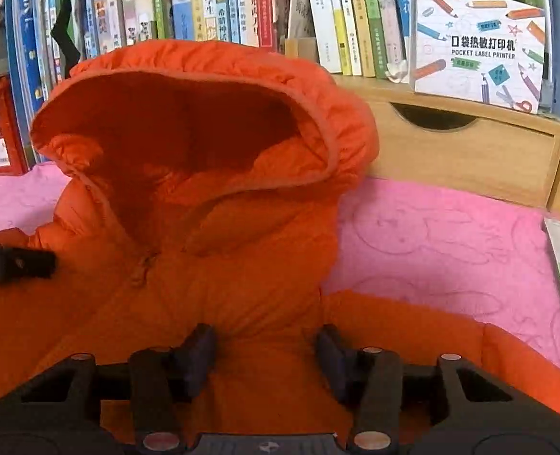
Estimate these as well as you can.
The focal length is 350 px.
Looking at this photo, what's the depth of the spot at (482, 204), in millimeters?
It's 269 millimeters away.

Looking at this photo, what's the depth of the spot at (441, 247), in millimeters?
It's 227 millimeters away.

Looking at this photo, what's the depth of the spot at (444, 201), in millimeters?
It's 276 millimeters away.

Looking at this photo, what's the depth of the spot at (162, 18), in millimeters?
It's 322 millimeters away.

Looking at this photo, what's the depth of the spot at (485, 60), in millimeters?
It's 230 millimeters away.

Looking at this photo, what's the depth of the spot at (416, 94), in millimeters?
It's 264 millimeters away.

